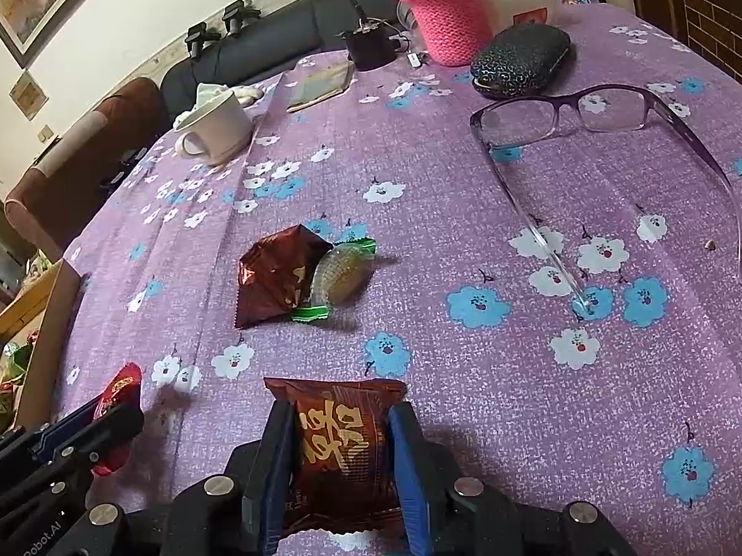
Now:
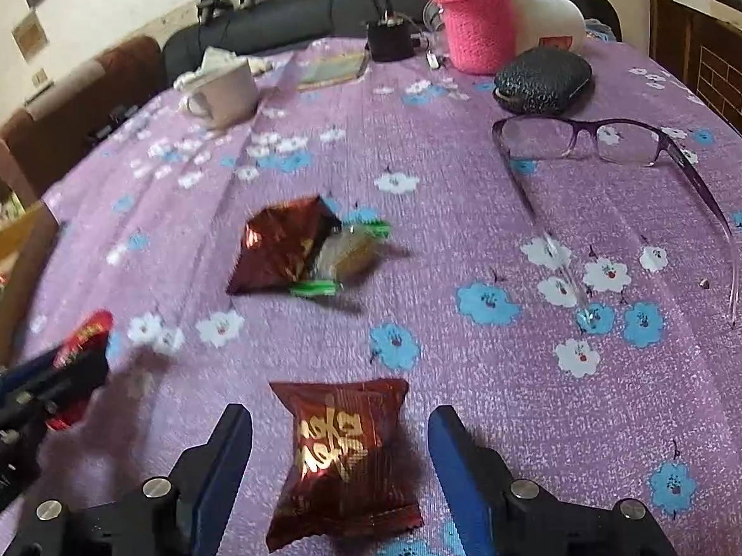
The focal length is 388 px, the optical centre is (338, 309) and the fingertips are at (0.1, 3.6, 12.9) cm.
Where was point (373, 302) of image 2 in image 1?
[366, 316]
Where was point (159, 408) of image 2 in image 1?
[184, 443]
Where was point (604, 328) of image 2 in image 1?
[602, 312]
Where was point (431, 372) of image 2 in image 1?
[424, 379]
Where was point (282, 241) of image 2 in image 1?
[277, 273]
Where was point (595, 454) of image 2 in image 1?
[599, 448]
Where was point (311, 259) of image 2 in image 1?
[306, 285]
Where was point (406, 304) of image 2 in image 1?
[396, 311]
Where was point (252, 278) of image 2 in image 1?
[254, 312]
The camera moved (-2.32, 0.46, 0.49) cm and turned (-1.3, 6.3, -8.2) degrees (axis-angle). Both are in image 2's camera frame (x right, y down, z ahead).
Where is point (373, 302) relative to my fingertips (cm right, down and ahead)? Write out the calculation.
In image 1: (366, 316)
Lens distortion: small
Without the rotation = (366, 316) rotated by (1.3, -6.3, 8.2) degrees = (323, 308)
Shift in x = 323 - 373 = -50 px
Pixels from centre = 323 - 338 = -15 px
Depth = (focal length · move right - pixels from centre · move ahead) / shift = (388 · (-2.32) - (-15) · 0.49) / (-50) = (-900.16 - (-7.35)) / (-50) = -892.81 / (-50) = 17.9 cm
Right of the camera = (x - centre x) · depth / focal length = (373 - 338) · 17.9 / 388 = 1.6 cm
Down from the camera = (y - centre y) · depth / focal length = (302 - 309) · 17.9 / 388 = -0.3 cm
Offset = (right, down, depth) - fingertips = (1.6, -0.3, 17.9) - (0.1, 3.6, 12.9) = (1.5, -3.9, 5.0) cm
Would the fingertips close on that exact spot? no
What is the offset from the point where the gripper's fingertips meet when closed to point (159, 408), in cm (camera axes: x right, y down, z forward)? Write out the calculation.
In image 1: (184, 443)
Lens distortion: large, but it mostly cancels out here
Without the rotation = (184, 443) rotated by (1.3, -6.3, 8.2) degrees = (115, 413)
Shift in x = 115 - 159 = -44 px
Pixels from centre = 115 - 338 = -223 px
Depth = (focal length · move right - pixels from centre · move ahead) / shift = (388 · (-2.32) - (-223) · 0.49) / (-44) = (-900.16 - (-109.27)) / (-44) = -790.89 / (-44) = 18.0 cm
Right of the camera ≈ -9.2 cm
Down from the camera ≈ 5.1 cm
Offset = (right, down, depth) - fingertips = (-9.2, 5.1, 18.0) - (0.1, 3.6, 12.9) = (-9.3, 1.5, 5.1) cm
Would the fingertips close on that exact spot? no
